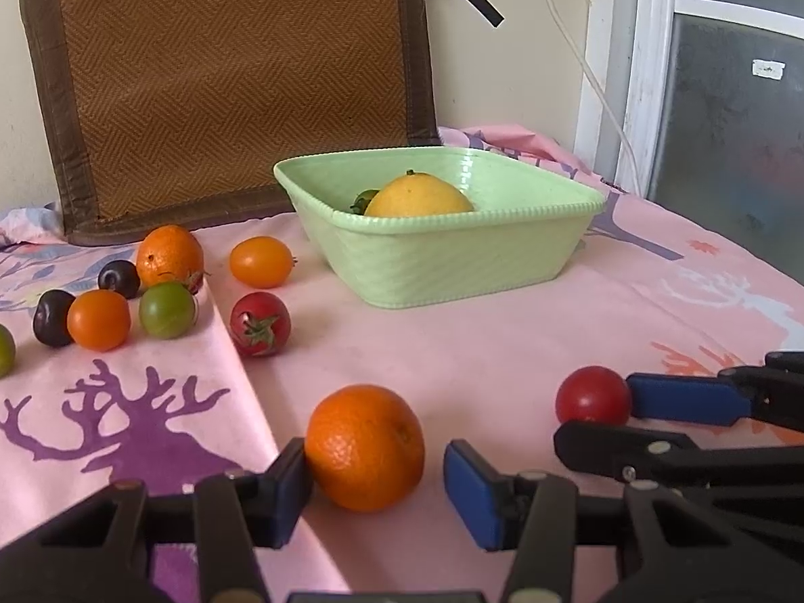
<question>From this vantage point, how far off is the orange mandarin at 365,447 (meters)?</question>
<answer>0.131</answer>
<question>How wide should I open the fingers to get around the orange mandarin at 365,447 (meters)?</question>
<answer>0.034</answer>
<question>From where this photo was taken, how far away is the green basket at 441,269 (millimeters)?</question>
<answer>248</answer>
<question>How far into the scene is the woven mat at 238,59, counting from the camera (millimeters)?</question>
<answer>405</answer>
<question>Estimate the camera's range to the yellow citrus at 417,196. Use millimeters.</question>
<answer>244</answer>
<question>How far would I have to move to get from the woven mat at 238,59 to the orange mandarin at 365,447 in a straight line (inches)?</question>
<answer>16.4</answer>
